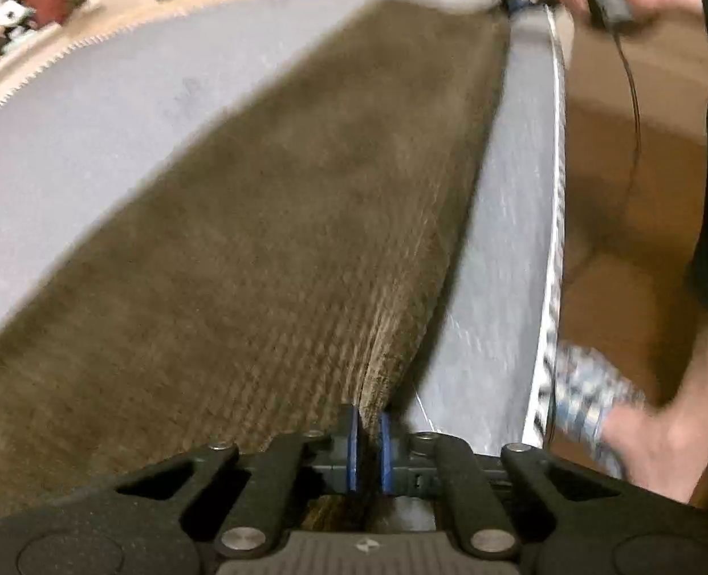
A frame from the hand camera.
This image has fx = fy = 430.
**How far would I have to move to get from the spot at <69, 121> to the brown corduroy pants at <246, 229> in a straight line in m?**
About 0.550 m.

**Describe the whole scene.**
A brown ribbed piece of cloth lies across a grey surface with a patterned edge, and a black gripper with blue pads holds its near edge. At the top right, a hand is near another dark device with a cable. Below it, a person's foot in a plaid slipper is visible beside the brown floor.

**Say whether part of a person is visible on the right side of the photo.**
Yes, a foot and lower leg

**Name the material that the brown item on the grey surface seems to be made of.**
Ribbed fabric, like corduroy

